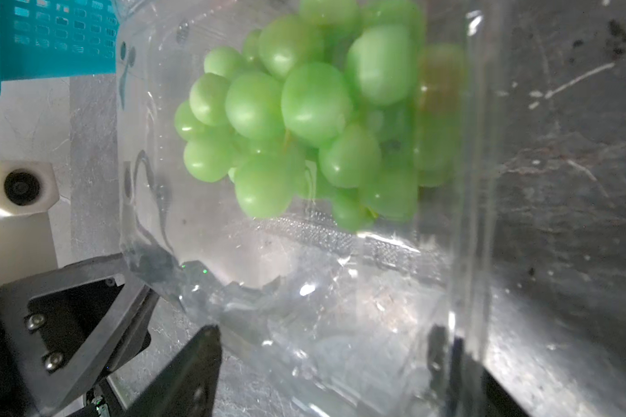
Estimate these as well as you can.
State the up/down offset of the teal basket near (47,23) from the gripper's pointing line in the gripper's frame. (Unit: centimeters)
up: 7.3

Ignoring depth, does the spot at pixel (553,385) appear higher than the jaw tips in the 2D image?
no

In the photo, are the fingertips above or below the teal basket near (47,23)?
below

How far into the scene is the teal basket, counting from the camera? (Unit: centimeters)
26.9

